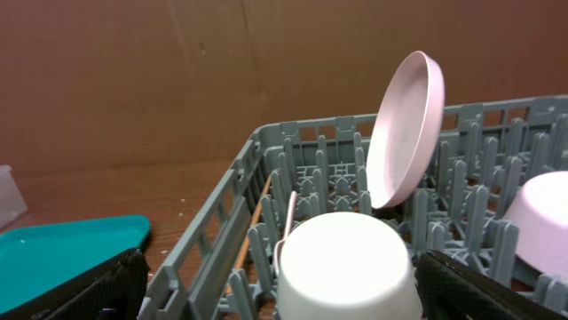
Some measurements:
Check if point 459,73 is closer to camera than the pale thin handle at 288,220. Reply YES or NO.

NO

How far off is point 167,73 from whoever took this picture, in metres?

The depth is 0.608 metres.

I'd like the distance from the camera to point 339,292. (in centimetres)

Depth: 18.7 centimetres.

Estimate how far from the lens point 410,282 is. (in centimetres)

Close to 19.6 centimetres.

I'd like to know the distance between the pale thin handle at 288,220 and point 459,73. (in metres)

They're about 0.437 metres apart.

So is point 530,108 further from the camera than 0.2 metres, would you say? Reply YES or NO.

YES

